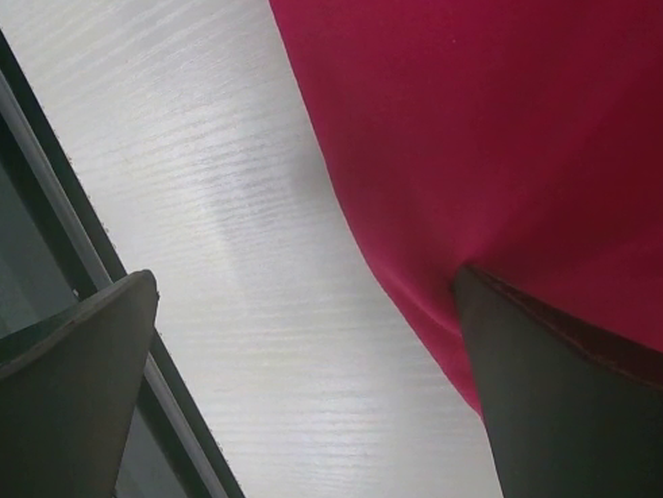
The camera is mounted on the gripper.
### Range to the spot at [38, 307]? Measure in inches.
9.5 inches.

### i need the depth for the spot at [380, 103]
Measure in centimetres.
13.1 centimetres.

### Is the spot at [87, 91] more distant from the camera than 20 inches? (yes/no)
No.

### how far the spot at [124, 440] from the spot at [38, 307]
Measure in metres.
0.150 metres.

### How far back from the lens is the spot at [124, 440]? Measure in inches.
4.8 inches.

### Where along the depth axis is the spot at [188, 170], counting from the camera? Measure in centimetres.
17.3 centimetres.

